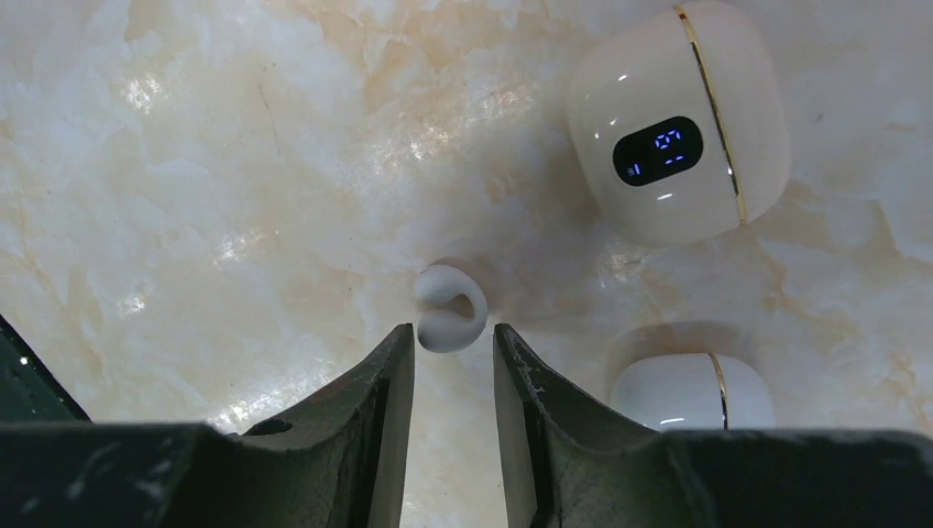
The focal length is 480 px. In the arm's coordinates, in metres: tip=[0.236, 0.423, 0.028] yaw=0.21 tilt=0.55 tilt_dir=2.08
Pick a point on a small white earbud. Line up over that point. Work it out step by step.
Small white earbud: at (448, 332)
Spot straight below the gripper: (457, 325)
Gap right in the image ≈ -0.003 m
Gap up in the image ≈ -0.003 m
Image right, in the arm's axes = (cos(yaw), sin(yaw)) = (cos(0.21), sin(0.21)) = (0.978, 0.208)
Image up, in the arm's axes = (-sin(yaw), cos(yaw)) = (-0.208, 0.978)
Move = gap right × image right + gap up × image up = -0.003 × (0.978, 0.208) + (-0.003) × (-0.208, 0.978) = (-0.002, -0.004) m
Target = tip + move = (0.236, 0.423) + (-0.002, -0.004) = (0.234, 0.419) m
Distance to move = √((-0.002)² + (-0.004)²) = 0.004 m
Already lined up (within 0.02 m)? 0.004 < 0.02, so yes
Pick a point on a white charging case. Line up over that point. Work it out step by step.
White charging case: at (674, 110)
Spot straight below the gripper: (457, 325)
Gap right in the image ≈ 0.051 m
Gap up in the image ≈ 0.068 m
Image right, in the arm's axes = (cos(yaw), sin(yaw)) = (cos(0.21), sin(0.21)) = (0.978, 0.208)
Image up, in the arm's axes = (-sin(yaw), cos(yaw)) = (-0.208, 0.978)
Move = gap right × image right + gap up × image up = 0.051 × (0.978, 0.208) + 0.068 × (-0.208, 0.978) = (0.036, 0.077) m
Target = tip + move = (0.236, 0.423) + (0.036, 0.077) = (0.272, 0.500) m
Distance to move = √(0.036² + 0.077²) = 0.085 m
Already lined up (within 0.02 m)? 0.085 ≥ 0.02, so no
